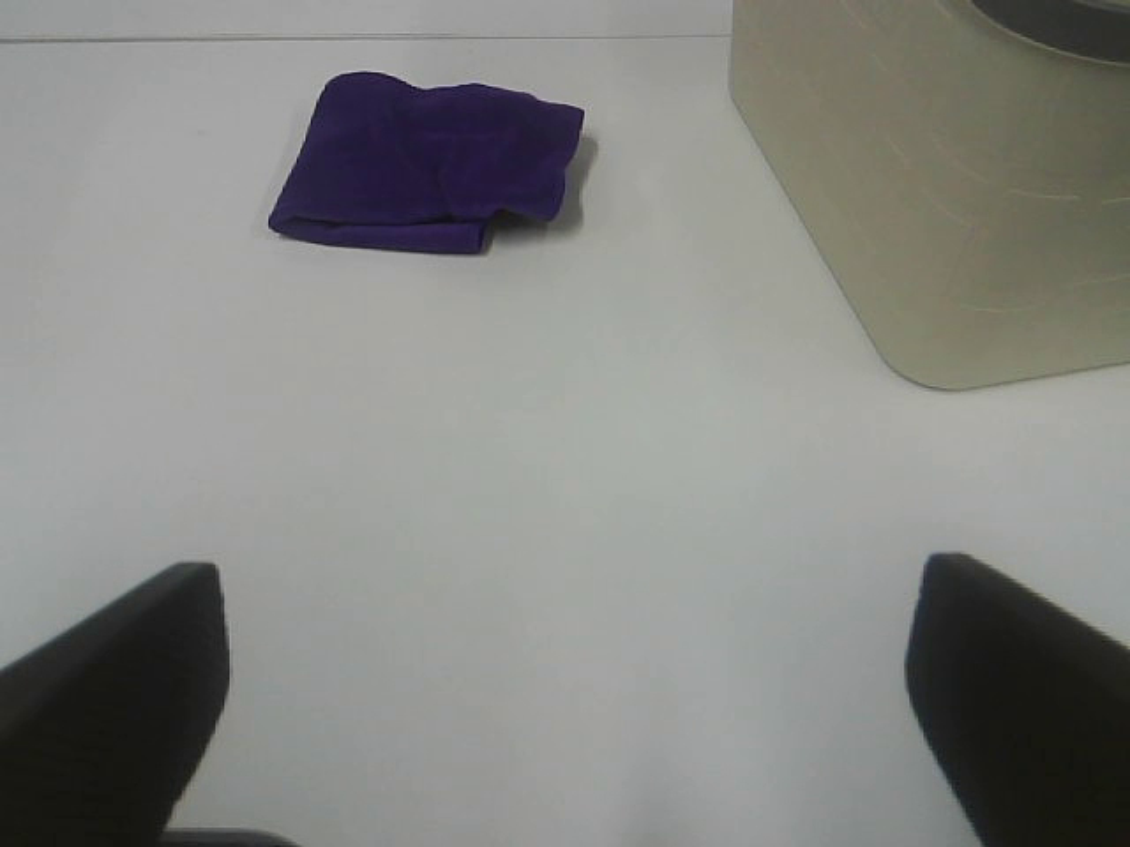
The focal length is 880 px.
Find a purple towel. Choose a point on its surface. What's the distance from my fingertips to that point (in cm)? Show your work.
Where the fingertips would meet: at (566, 622), depth ≈ 12.0 cm
Purple towel: at (428, 159), depth ≈ 54.3 cm
Ahead = object depth - fingertip depth = 54.3 - 12.0 = 42.3 cm
Right of the fingertips ≈ -8.4 cm
Down from the fingertips ≈ -17.5 cm
Total distance = √(ahead² + right² + down²) = √(42.3² + (-8.4)² + (-17.5)²) = 46.5 cm
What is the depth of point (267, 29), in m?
0.70
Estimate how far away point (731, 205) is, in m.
0.55
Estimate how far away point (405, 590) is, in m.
0.38
